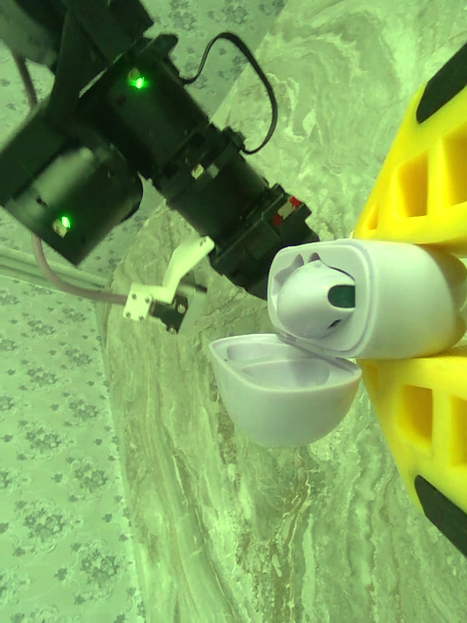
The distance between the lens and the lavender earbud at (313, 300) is sixty millimetres.
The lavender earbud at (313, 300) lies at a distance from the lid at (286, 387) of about fourteen millimetres.
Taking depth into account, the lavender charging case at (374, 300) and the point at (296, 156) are four hundred thirty-seven millimetres apart.
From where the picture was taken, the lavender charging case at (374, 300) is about fifty-five millimetres away.
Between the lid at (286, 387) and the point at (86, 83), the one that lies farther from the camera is the point at (86, 83).
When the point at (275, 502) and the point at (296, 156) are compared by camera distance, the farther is the point at (296, 156).
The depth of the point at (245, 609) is three hundred thirty-eight millimetres.
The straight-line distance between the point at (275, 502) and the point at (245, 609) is ninety-eight millimetres.
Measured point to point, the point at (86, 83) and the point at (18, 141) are forty-five millimetres apart.
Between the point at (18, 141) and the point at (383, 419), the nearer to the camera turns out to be the point at (383, 419).
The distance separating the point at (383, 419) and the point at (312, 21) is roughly five hundred eighty-six millimetres.
